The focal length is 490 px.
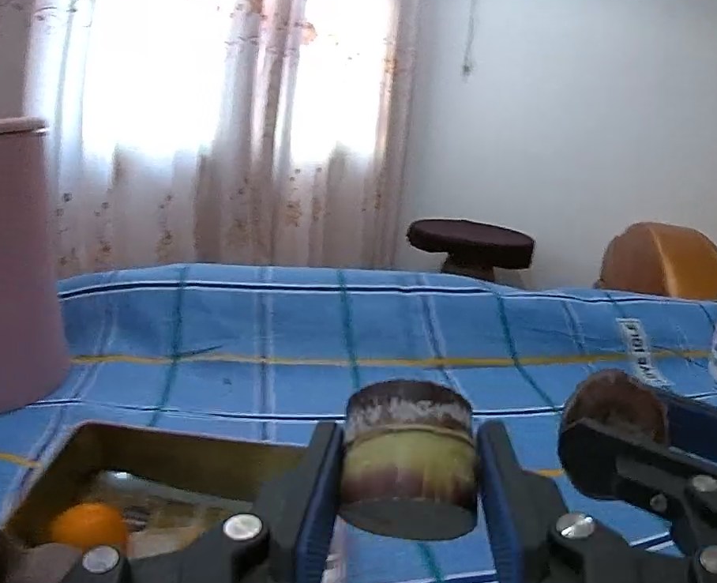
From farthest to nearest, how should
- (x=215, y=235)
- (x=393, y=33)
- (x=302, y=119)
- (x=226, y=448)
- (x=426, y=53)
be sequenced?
(x=426, y=53), (x=393, y=33), (x=302, y=119), (x=215, y=235), (x=226, y=448)

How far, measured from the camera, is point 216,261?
1.436 metres

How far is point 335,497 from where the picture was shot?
98 millimetres

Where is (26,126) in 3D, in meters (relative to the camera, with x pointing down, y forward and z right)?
(-0.122, 0.277, -0.246)

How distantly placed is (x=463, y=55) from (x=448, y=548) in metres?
2.651

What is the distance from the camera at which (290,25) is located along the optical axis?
145.5 centimetres

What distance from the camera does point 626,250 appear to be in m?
1.655

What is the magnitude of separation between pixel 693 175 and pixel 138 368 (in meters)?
2.629

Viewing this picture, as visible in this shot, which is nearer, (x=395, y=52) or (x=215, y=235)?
(x=215, y=235)

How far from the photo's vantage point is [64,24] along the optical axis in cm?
77.3

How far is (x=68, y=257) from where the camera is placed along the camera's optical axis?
3.053ft

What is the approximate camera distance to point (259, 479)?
0.238 m

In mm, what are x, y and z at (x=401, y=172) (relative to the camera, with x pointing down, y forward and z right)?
(-647, 2565, 226)

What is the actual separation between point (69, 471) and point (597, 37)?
8.991ft

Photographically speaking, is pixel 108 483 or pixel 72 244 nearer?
pixel 108 483

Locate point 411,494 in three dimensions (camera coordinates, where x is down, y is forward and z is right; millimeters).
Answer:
(41, 92, 10)

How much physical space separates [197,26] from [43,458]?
48.76 inches

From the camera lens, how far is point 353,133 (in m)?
2.132

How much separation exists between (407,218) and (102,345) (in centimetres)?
240.0

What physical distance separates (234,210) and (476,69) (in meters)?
1.703

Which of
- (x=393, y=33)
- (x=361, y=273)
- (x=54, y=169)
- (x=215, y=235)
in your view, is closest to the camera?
(x=361, y=273)

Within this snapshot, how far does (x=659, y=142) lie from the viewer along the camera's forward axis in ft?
6.805

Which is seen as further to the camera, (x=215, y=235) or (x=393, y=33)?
(x=393, y=33)
